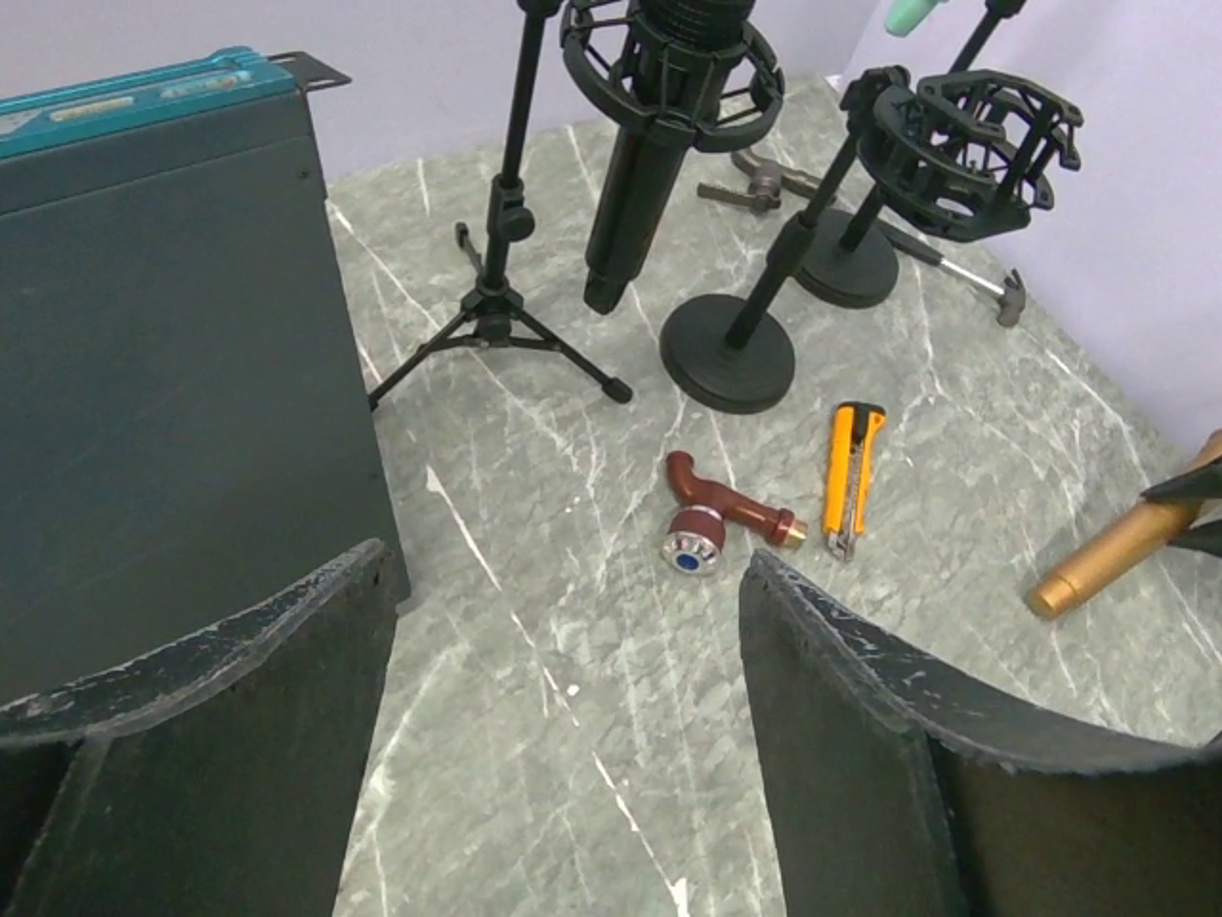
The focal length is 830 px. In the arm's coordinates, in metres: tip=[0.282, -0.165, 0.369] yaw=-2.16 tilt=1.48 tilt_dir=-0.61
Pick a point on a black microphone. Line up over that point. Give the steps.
Black microphone: at (655, 90)
Going straight down, the gripper lands at: (441, 854)
Gap right in the image ≈ 0.038 m
Gap up in the image ≈ 0.241 m
Image right, in the arm's axes = (cos(yaw), sin(yaw)) = (cos(-2.16), sin(-2.16)) = (-0.556, -0.831)
Image up, in the arm's axes = (-sin(yaw), cos(yaw)) = (0.831, -0.556)
Move = gap right × image right + gap up × image up = 0.038 × (-0.556, -0.831) + 0.241 × (0.831, -0.556) = (0.179, -0.166) m
Target = tip + move = (0.282, -0.165) + (0.179, -0.166) = (0.461, -0.331) m
Length of the move = √(0.179² + (-0.166)²) = 0.244 m
Already lined up (within 0.02 m)? 0.244 ≥ 0.02, so no
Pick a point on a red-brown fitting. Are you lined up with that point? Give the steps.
Red-brown fitting: at (774, 524)
Going straight down, the gripper lands at: (441, 854)
Gap right in the image ≈ 0.199 m
Gap up in the image ≈ 0.211 m
Image right, in the arm's axes = (cos(yaw), sin(yaw)) = (cos(-2.16), sin(-2.16)) = (-0.556, -0.831)
Image up, in the arm's axes = (-sin(yaw), cos(yaw)) = (0.831, -0.556)
Move = gap right × image right + gap up × image up = 0.199 × (-0.556, -0.831) + 0.211 × (0.831, -0.556) = (0.065, -0.283) m
Target = tip + move = (0.282, -0.165) + (0.065, -0.283) = (0.347, -0.448) m
Length of the move = √(0.065² + (-0.283)²) = 0.290 m
Lined up (within 0.02 m)? 0.290 ≥ 0.02, so no
